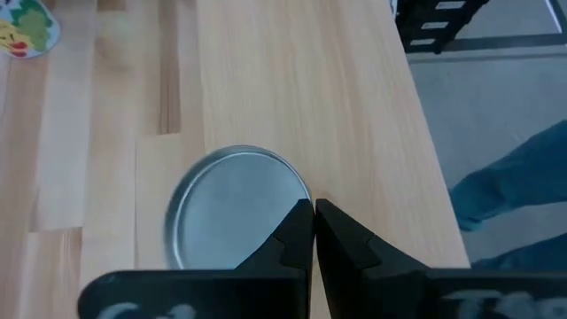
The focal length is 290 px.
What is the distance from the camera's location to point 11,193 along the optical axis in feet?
0.83

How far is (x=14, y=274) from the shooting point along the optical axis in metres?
0.23

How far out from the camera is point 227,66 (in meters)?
0.26

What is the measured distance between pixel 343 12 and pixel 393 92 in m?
0.10

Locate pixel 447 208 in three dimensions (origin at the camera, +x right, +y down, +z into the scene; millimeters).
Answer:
(132, 37, 232)

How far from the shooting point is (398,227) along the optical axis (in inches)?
8.82

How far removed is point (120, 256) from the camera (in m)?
0.24

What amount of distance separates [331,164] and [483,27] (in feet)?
5.15

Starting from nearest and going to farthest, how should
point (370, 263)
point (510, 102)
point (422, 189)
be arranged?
point (370, 263) → point (422, 189) → point (510, 102)

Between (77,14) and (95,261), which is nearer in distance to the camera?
(95,261)

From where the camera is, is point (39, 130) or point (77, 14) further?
point (77, 14)

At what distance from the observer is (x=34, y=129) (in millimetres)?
273

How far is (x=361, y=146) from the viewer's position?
0.24 metres

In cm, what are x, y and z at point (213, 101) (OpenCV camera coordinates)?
(-6.3, -5.3, 24.7)

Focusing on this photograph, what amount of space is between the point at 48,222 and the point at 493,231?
4.109 feet

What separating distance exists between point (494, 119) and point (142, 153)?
4.504 feet

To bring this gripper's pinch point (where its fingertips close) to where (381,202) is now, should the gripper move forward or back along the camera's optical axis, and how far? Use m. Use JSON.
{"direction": "forward", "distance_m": 0.120}

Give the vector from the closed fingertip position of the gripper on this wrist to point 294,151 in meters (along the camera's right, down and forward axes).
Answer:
(-0.003, -0.028, 0.128)

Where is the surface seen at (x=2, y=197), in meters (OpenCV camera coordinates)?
(-0.252, 0.030, 0.253)

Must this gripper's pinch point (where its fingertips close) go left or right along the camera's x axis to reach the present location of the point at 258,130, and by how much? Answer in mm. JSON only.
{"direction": "left", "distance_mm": 33}

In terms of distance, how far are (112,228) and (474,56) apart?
1.54m

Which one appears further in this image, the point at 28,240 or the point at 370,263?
the point at 28,240

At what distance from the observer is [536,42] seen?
1.34 m

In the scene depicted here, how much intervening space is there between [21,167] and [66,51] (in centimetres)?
12.9

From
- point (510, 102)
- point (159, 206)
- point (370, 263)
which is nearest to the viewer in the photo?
point (370, 263)

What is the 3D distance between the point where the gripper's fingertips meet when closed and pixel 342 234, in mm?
34

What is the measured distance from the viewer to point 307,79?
26.0 centimetres
